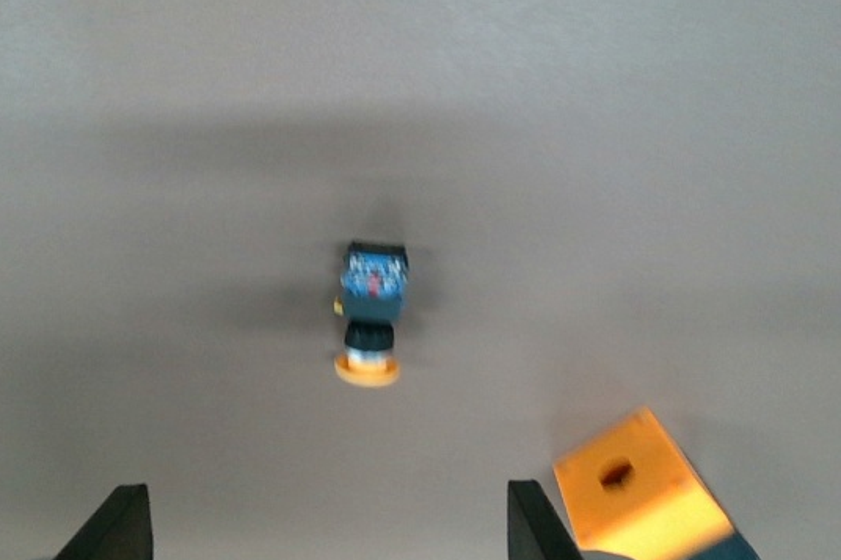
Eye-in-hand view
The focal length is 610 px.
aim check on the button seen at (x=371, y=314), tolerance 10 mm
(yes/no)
no
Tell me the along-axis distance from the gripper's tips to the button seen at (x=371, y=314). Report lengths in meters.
Roughly 0.181 m ahead of the tips.
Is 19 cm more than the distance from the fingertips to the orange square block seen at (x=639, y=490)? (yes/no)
no
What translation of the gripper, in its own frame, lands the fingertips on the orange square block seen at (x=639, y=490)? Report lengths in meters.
It's 0.158 m to the right, 0.077 m down and 0.153 m forward in the gripper's frame.
